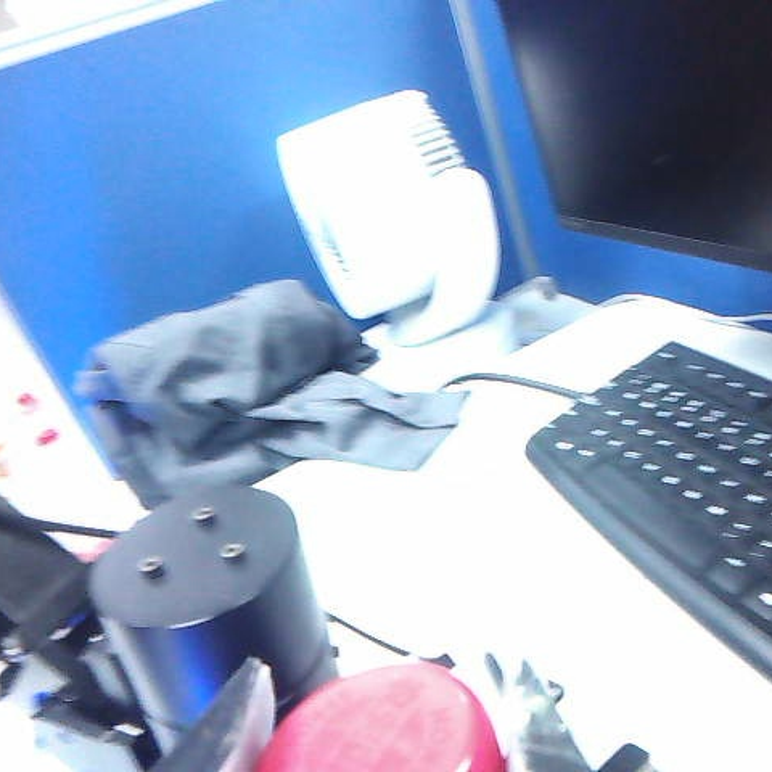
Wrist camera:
> How far away is the cap from the hand's fingertips? Give it in inches. Number only.
0.4
